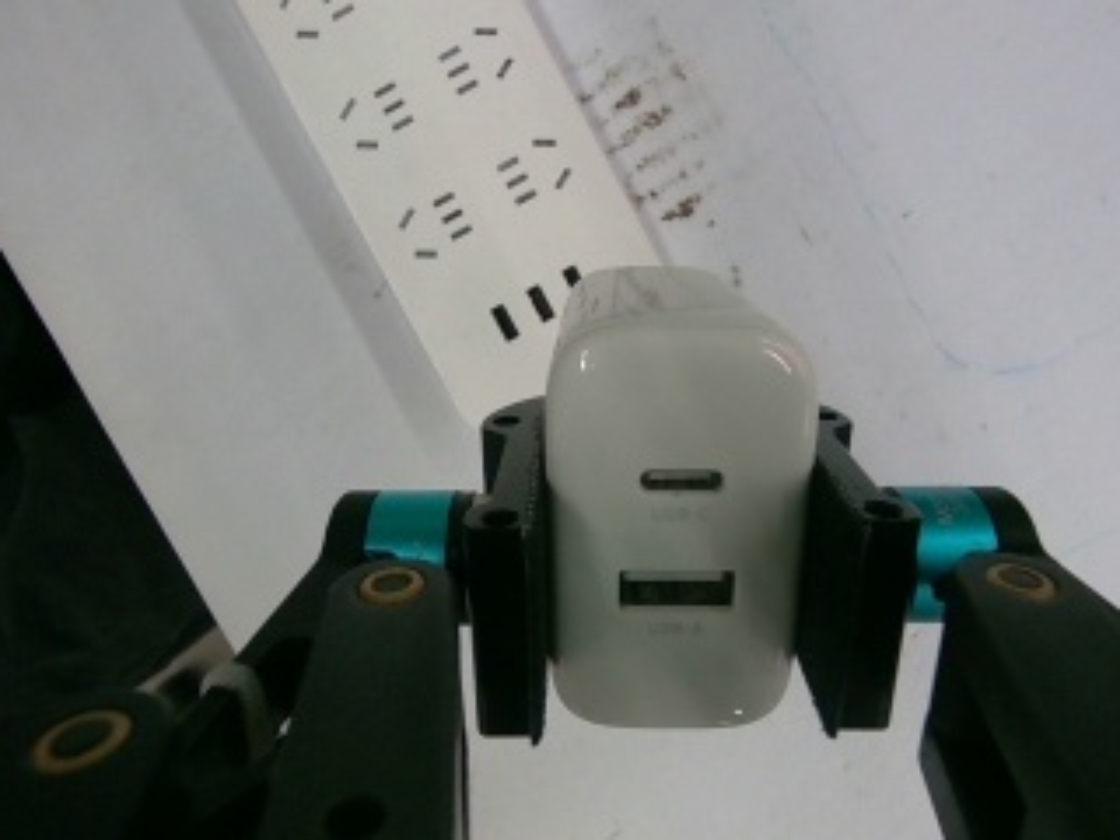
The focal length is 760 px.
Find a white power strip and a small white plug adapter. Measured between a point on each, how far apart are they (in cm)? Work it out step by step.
White power strip: pixel (435, 103), depth ≈ 25.6 cm
Small white plug adapter: pixel (680, 393), depth ≈ 8.5 cm
Gap in the image plane ≈ 12.0 cm
Depth gap = 25.6 - 8.5 = 17.1 cm
Distance = √(gap in the image plane² + depth gap²) = √(12.0² + 17.1²) = 20.9 cm
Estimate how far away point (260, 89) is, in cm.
28.3
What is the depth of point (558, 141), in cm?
25.7
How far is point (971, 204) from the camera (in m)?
0.285
